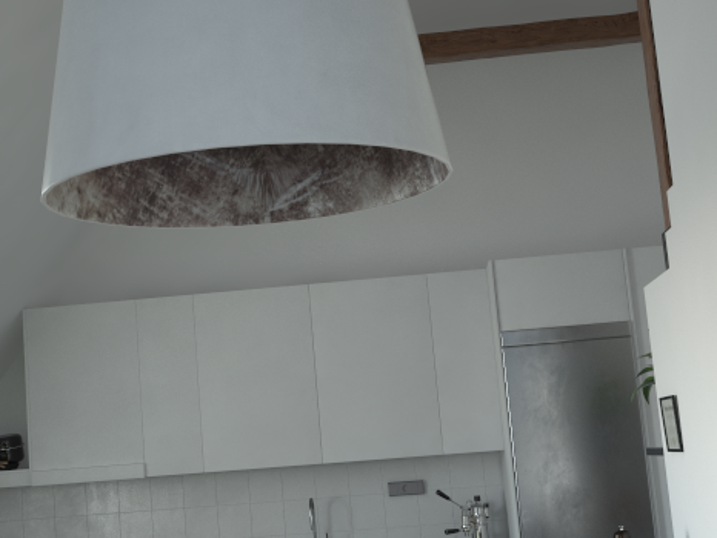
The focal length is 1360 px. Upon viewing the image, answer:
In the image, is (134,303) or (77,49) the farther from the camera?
(134,303)

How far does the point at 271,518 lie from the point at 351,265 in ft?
4.66

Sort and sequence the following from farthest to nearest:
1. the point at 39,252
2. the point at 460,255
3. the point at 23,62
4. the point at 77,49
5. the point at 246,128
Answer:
1. the point at 460,255
2. the point at 39,252
3. the point at 23,62
4. the point at 77,49
5. the point at 246,128

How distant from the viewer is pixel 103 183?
250cm

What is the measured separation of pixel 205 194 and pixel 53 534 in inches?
202

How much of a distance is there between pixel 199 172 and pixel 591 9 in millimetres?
5299

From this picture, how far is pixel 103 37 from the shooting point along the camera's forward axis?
2.09 meters

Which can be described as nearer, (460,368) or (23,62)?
(23,62)

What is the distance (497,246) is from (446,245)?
27 centimetres

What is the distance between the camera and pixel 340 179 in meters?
2.61

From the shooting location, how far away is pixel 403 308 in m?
6.92

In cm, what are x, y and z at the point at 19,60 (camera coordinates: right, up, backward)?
(-130, 80, -515)

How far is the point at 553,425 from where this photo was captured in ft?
21.3

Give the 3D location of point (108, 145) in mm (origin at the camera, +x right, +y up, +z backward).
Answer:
(-377, 187, -2035)

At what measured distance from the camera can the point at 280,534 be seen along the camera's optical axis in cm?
726

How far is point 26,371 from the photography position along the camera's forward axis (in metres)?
6.97

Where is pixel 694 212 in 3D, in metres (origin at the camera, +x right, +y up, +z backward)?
(0.95, 0.16, -3.92)

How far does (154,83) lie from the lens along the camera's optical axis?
202 cm

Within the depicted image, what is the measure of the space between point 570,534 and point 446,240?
1770 millimetres

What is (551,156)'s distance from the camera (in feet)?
24.4

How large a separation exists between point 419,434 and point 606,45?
2.24 m

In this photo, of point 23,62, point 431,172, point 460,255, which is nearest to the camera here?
point 431,172

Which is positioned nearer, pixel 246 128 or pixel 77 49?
pixel 246 128
